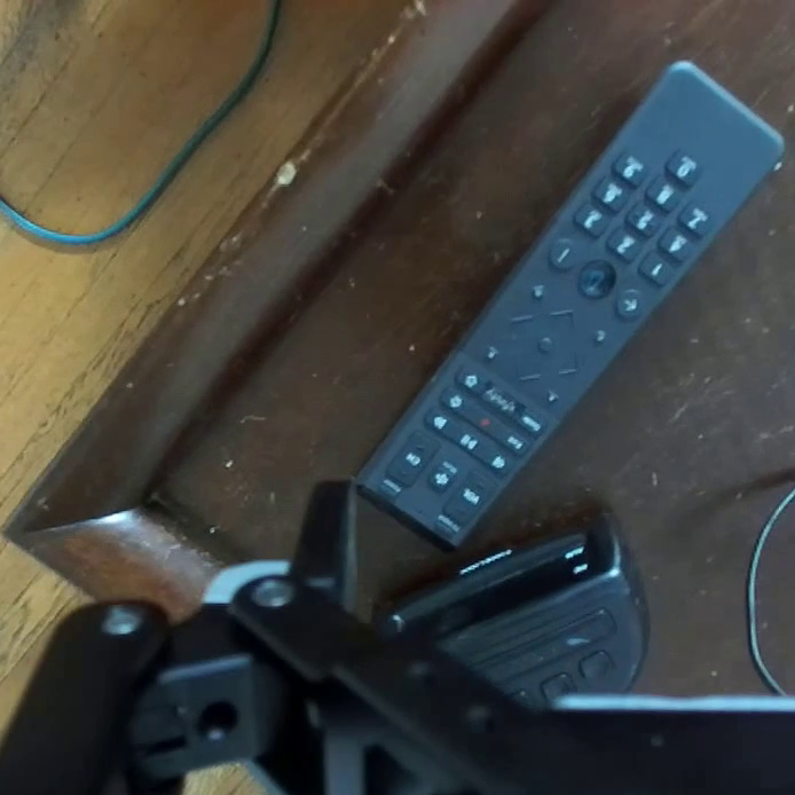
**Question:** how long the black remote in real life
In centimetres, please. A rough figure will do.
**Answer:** 18cm.

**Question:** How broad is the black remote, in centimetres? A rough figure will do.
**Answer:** I'd put it at 5cm.

